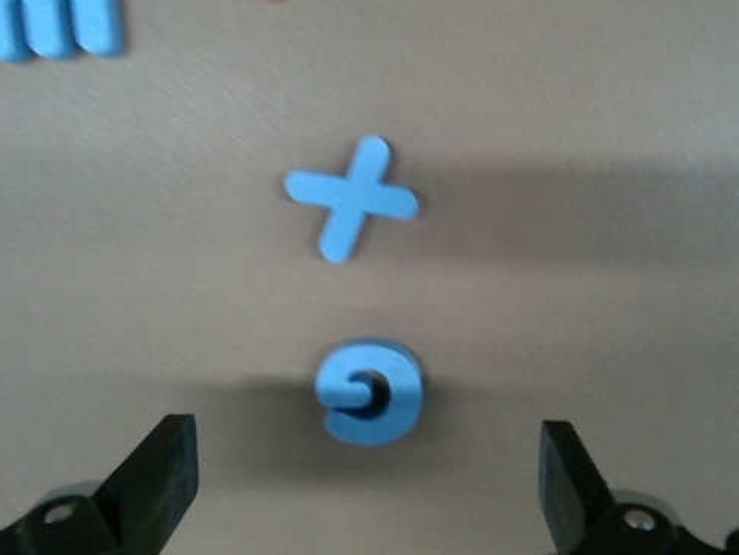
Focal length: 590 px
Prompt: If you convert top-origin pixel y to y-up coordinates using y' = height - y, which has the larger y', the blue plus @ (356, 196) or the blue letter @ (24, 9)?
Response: the blue letter

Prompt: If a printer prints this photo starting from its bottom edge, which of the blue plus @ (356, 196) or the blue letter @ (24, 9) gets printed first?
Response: the blue plus

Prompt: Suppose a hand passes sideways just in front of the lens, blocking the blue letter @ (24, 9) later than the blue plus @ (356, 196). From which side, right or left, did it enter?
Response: right

